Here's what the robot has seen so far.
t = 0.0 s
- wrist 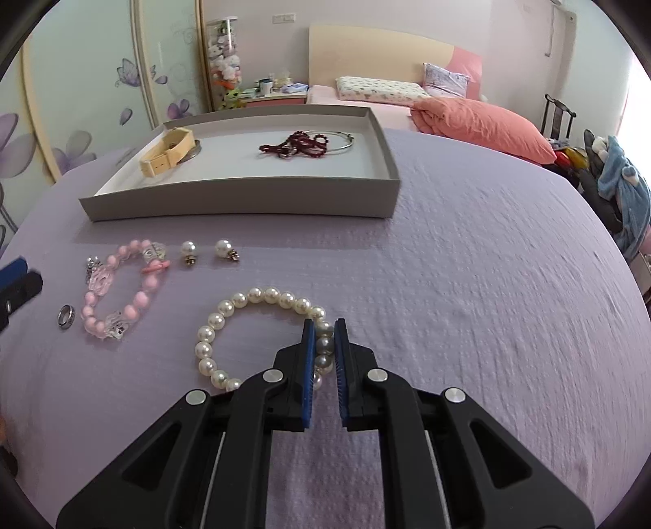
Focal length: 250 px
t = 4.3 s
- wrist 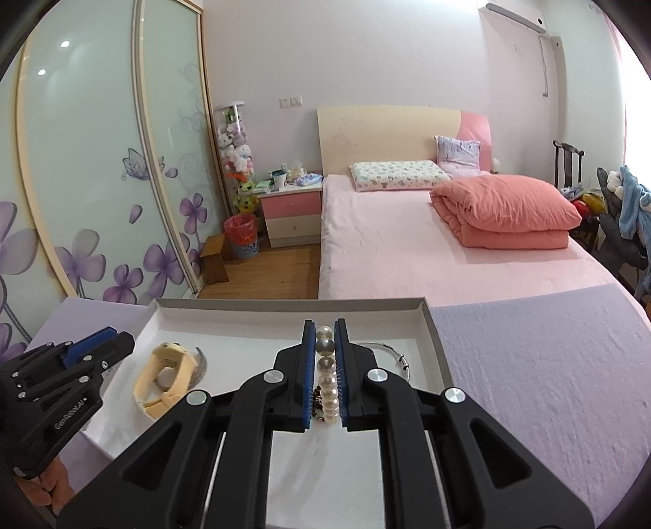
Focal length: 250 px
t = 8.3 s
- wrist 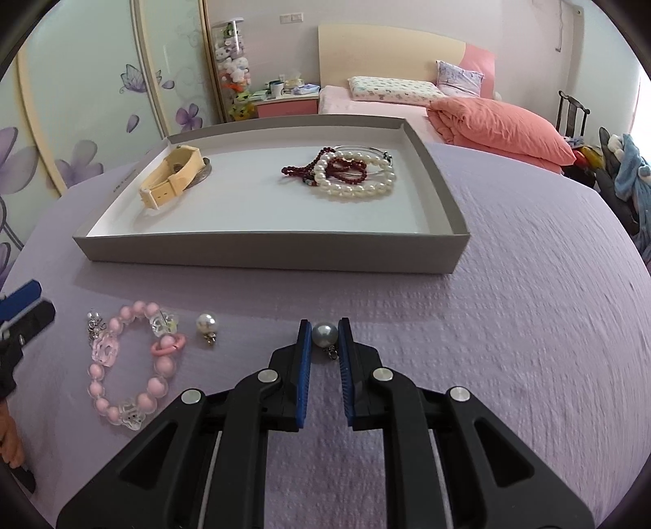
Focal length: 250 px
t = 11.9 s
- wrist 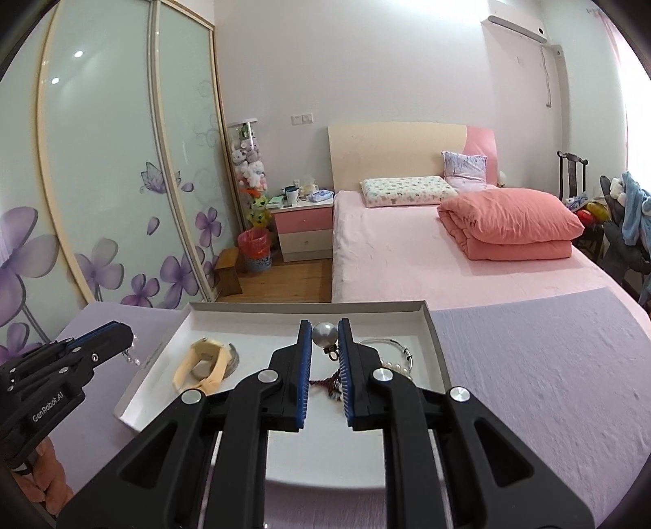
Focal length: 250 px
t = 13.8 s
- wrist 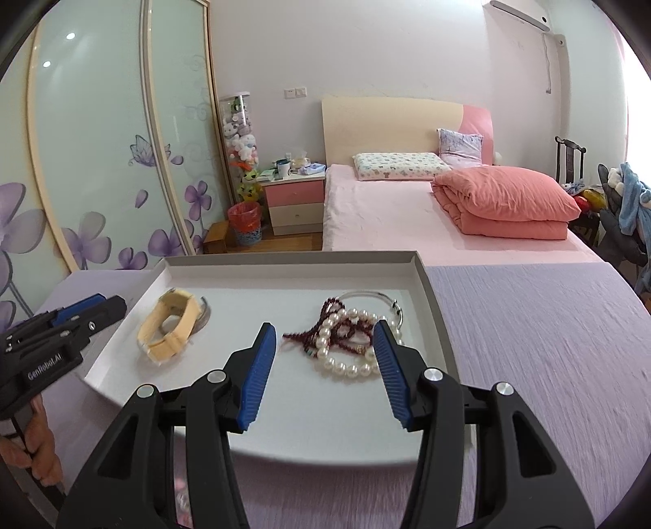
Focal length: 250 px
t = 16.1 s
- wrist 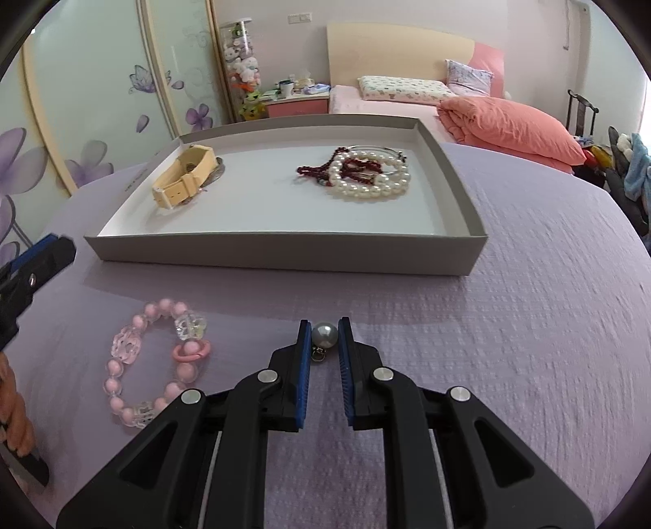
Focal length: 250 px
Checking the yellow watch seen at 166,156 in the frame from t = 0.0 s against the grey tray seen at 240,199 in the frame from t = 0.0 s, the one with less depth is the grey tray.
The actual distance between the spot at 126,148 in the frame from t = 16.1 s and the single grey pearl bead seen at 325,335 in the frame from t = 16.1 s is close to 51.6 inches.
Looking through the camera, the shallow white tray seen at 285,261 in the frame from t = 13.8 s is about 11.0 inches away.
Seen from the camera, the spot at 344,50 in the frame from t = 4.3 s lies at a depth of 55.2 inches.
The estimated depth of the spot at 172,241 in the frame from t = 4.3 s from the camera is 51.7 inches.
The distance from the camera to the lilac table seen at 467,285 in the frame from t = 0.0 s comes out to 5.9 inches.
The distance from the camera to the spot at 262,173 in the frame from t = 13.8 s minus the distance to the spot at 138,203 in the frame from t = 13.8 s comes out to 30.8 inches.
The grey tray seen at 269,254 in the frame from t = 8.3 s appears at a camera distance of 5.6 inches.
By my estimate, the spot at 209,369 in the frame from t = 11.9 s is 10.0 inches from the camera.
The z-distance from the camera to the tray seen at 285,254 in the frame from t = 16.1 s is 5.5 inches.
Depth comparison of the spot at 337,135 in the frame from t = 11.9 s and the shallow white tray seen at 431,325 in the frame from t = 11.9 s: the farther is the spot at 337,135 in the frame from t = 11.9 s.
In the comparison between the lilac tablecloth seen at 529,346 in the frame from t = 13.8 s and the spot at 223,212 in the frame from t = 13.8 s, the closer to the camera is the lilac tablecloth seen at 529,346 in the frame from t = 13.8 s.
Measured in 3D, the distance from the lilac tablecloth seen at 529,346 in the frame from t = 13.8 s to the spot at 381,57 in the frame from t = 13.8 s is 84.1 inches.
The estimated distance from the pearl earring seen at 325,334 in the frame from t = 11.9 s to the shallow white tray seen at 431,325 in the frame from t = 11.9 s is 6.9 inches.
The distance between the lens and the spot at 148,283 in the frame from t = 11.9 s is 41.2 inches.
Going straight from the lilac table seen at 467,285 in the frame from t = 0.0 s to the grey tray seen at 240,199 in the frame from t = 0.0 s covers 6.7 inches.
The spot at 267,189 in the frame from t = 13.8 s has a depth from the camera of 69.2 inches.
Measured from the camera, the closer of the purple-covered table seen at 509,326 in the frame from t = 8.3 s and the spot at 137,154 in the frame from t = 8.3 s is the purple-covered table seen at 509,326 in the frame from t = 8.3 s.
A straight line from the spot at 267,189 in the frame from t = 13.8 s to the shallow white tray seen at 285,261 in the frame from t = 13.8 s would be 63.8 inches long.
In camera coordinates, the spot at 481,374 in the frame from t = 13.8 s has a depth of 6.4 inches.
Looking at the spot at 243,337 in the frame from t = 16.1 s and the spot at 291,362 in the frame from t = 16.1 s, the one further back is the spot at 243,337 in the frame from t = 16.1 s.
